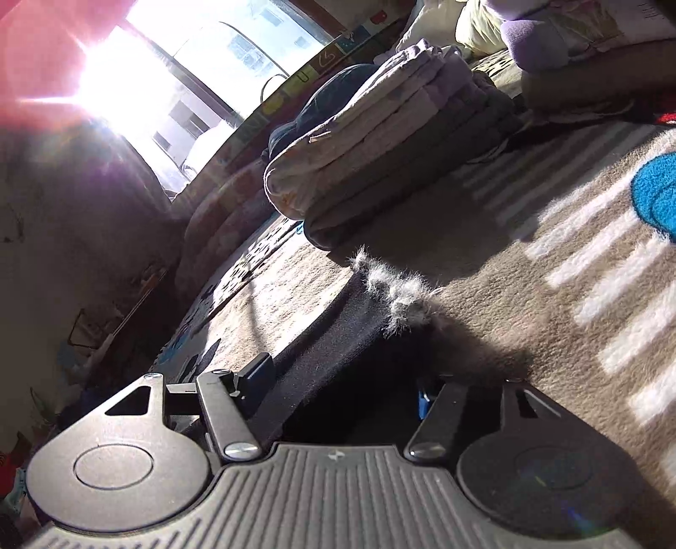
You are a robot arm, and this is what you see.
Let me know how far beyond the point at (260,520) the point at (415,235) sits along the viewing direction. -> approx. 19.4 cm
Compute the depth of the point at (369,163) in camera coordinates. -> approx. 28.0 cm
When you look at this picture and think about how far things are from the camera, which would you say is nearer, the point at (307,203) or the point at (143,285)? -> the point at (307,203)
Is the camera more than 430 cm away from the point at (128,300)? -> no
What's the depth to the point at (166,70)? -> approx. 135.8 cm
